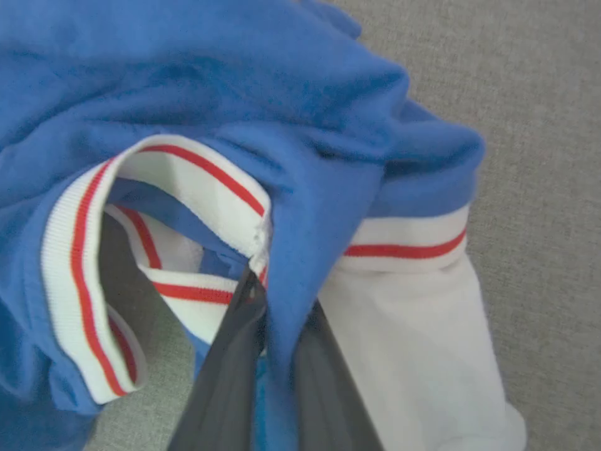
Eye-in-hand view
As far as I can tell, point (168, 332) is 0.142 m from the camera.
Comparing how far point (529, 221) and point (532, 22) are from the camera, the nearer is point (529, 221).
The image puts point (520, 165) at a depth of 0.146 m.
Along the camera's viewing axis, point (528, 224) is 0.140 m out.
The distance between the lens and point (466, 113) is 0.151 m.
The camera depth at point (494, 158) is 0.146 m.
